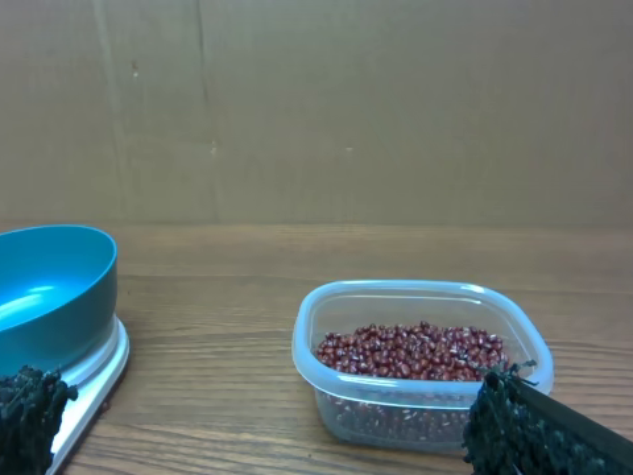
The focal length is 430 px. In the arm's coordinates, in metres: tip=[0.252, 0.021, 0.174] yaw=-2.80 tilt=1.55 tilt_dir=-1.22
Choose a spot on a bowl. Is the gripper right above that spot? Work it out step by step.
Bowl: at (1, 308)
Going straight down, the gripper lands: below the picture
Error right in the picture: about -0.253 m
Error up in the picture: about 0.243 m
Picture right, in the arm's axes = (cos(yaw), sin(yaw)) = (cos(-2.80), sin(-2.80)) = (-0.942, -0.335)
Picture up, in the arm's axes = (-sin(yaw), cos(yaw)) = (0.335, -0.942)
Move = error right * picture right + error up * picture up = -0.253 * (-0.942, -0.335) + 0.243 * (0.335, -0.942) = (0.320, -0.144) m
New position = tip + move = (0.252, 0.021) + (0.320, -0.144) = (0.572, -0.123) m
Length of the move = sqrt(0.320^2 + (-0.144)^2) = 0.351 m
Lined up (within 0.02 m)? 0.351 >= 0.02, so no
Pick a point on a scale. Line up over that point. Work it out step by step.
Scale: at (95, 371)
Going straight down, the gripper lands: below the picture
Error right in the picture: about -0.148 m
Error up in the picture: about 0.182 m
Picture right, in the arm's axes = (cos(yaw), sin(yaw)) = (cos(-2.80), sin(-2.80)) = (-0.942, -0.335)
Picture up, in the arm's axes = (-sin(yaw), cos(yaw)) = (0.335, -0.942)
Move = error right * picture right + error up * picture up = -0.148 * (-0.942, -0.335) + 0.182 * (0.335, -0.942) = (0.200, -0.122) m
New position = tip + move = (0.252, 0.021) + (0.200, -0.122) = (0.452, -0.101) m
Length of the move = sqrt(0.200^2 + (-0.122)^2) = 0.234 m
Already lined up (within 0.02 m)? 0.234 >= 0.02, so no
